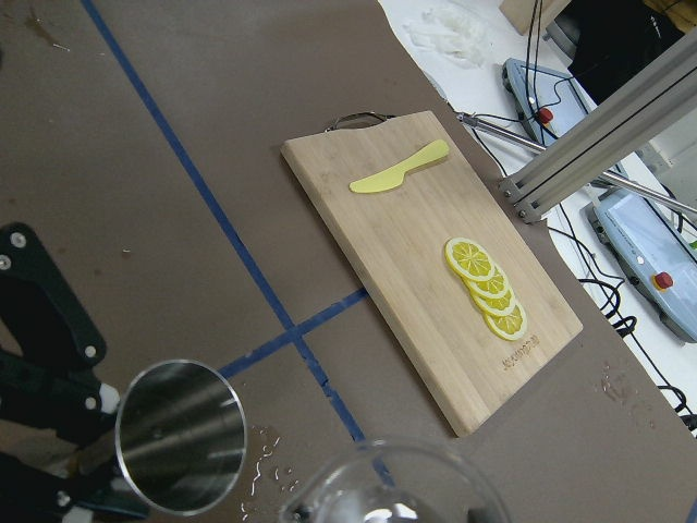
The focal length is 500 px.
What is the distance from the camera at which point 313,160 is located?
510 millimetres

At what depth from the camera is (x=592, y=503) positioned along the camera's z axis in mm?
497

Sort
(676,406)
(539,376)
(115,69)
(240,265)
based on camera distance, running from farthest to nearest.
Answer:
1. (676,406)
2. (539,376)
3. (115,69)
4. (240,265)

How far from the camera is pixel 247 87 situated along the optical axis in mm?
540

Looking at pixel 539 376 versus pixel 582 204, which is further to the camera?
pixel 582 204

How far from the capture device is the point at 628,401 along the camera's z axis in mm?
594

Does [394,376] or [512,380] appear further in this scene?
[512,380]

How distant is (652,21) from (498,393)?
1.321 m

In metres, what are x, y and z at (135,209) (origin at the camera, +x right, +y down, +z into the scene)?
(-0.176, -0.041, 0.413)

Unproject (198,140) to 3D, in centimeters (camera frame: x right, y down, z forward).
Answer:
(-14.3, -11.3, 47.7)

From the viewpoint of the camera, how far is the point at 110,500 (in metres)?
0.201

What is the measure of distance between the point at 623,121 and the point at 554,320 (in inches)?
8.90

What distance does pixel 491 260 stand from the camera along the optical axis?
552 mm

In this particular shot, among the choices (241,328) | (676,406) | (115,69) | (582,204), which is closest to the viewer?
(241,328)

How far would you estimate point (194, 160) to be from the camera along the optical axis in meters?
0.463

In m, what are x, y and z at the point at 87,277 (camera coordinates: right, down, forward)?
(-0.193, 0.013, 0.371)

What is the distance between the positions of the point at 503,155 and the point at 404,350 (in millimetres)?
558

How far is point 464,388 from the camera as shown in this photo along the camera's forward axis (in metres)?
0.466

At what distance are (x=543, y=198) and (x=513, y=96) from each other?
1.592 ft

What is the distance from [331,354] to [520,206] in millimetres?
348

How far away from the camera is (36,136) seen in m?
0.403

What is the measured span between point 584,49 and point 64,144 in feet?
4.432

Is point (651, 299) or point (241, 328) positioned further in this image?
point (651, 299)
